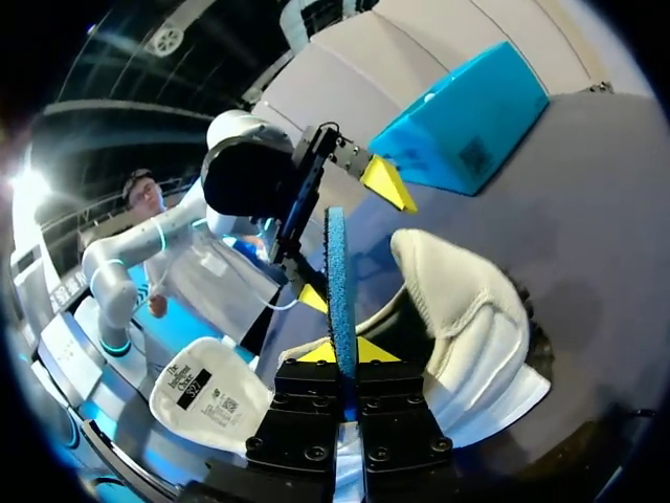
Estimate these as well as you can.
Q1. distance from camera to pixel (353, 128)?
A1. 59.7 inches

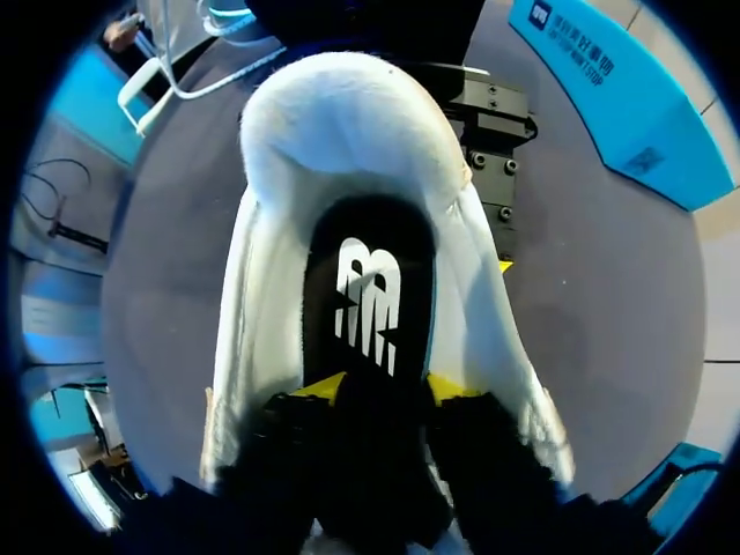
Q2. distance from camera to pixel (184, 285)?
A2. 6.0 inches

